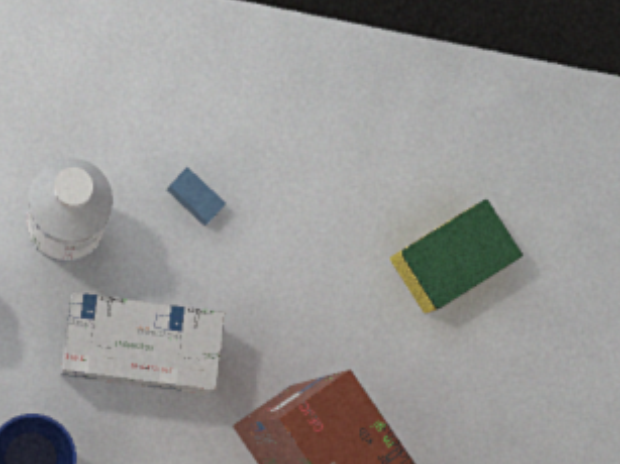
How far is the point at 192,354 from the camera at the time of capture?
104.1 cm

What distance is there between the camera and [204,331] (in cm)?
104.7

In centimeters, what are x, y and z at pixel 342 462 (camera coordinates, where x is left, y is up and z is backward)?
(-2.4, -17.0, -92.1)

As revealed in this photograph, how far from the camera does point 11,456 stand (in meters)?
1.057

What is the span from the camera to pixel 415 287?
115.4cm

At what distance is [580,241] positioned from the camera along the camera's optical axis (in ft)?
4.000

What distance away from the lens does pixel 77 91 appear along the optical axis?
1134 mm

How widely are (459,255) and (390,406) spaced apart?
0.489 feet

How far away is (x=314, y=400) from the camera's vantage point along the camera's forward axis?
36.41 inches

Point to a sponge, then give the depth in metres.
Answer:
[455, 257], 1.146 metres

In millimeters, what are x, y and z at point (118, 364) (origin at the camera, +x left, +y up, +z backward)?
(159, -110, -1025)

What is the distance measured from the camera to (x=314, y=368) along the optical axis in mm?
1139
